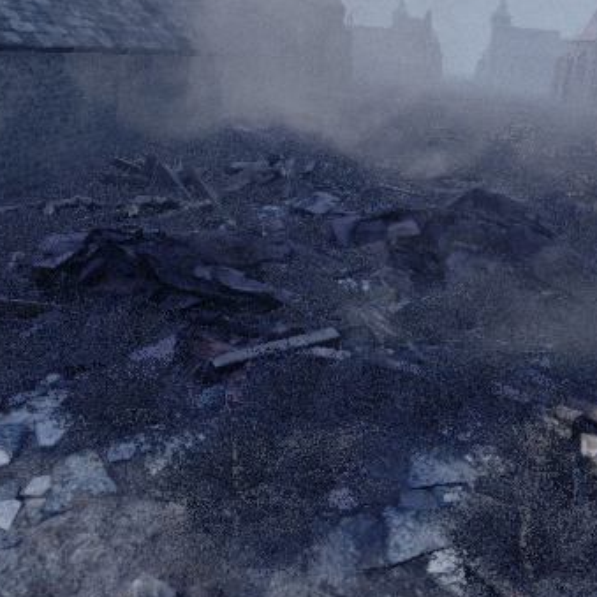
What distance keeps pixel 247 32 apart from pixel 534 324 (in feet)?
99.1

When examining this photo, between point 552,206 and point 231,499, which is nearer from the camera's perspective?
point 231,499

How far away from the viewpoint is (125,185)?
36.3ft

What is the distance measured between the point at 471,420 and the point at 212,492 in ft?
7.11

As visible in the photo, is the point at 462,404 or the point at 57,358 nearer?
the point at 462,404

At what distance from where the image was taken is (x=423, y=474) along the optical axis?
4.59 meters

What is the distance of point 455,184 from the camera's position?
14.3 m

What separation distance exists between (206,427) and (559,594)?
2.71 meters

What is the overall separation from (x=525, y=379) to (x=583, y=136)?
27.8 m

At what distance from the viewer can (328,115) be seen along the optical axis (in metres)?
24.3

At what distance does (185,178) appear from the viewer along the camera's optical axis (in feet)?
38.5

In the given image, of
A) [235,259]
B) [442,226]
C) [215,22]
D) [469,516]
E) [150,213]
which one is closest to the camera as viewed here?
[469,516]

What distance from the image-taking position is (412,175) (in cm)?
1512

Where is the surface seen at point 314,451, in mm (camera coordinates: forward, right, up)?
(4477, 146, -1131)

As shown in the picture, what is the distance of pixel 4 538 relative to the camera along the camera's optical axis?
4.10 metres

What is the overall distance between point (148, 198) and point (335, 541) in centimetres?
734

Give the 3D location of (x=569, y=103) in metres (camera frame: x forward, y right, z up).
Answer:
(65.42, 34.43, 24.81)

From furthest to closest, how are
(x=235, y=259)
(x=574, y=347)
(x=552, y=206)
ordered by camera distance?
(x=552, y=206)
(x=235, y=259)
(x=574, y=347)

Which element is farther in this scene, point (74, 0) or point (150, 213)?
point (74, 0)

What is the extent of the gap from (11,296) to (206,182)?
5.30 m

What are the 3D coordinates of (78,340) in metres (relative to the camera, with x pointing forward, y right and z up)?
(5.92, -2.10, -0.36)

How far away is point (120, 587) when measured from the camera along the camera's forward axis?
3.74 metres

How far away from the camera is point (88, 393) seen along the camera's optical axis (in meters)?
5.10
